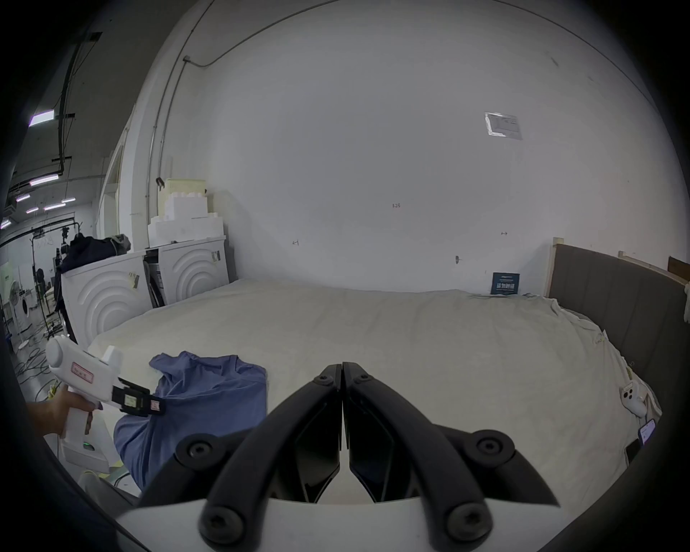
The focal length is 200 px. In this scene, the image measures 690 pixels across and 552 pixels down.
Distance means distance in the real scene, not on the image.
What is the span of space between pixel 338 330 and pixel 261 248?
40.26 inches

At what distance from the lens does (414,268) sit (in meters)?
1.08

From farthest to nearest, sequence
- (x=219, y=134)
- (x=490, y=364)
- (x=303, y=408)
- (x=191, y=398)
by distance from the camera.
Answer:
(x=219, y=134)
(x=490, y=364)
(x=191, y=398)
(x=303, y=408)

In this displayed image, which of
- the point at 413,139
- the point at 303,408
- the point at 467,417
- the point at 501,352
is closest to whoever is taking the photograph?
the point at 303,408

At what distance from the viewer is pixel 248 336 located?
24.58 inches

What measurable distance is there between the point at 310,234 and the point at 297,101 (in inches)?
38.21

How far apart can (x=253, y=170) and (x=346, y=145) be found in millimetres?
733

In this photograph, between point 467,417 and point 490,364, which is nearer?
point 467,417

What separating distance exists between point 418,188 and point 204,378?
118.9cm

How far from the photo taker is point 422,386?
396mm

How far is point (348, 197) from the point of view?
1115 millimetres

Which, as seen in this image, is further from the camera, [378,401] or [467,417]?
[467,417]

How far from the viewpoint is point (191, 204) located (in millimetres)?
1099

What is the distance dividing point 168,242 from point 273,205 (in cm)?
75.9

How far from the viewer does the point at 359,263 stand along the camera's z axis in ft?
3.88

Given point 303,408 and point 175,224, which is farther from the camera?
point 175,224

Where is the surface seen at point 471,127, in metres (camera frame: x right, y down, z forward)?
(0.688, -0.818, 0.778)

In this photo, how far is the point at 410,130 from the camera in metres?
0.90

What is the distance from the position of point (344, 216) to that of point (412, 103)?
80.2 cm

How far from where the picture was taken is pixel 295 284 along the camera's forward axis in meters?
1.26

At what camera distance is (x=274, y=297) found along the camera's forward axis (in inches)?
39.43

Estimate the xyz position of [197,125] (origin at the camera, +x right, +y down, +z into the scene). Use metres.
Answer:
(-1.581, -1.612, 1.383)

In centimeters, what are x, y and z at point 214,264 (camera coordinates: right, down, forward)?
(-95.8, -8.6, 129.0)
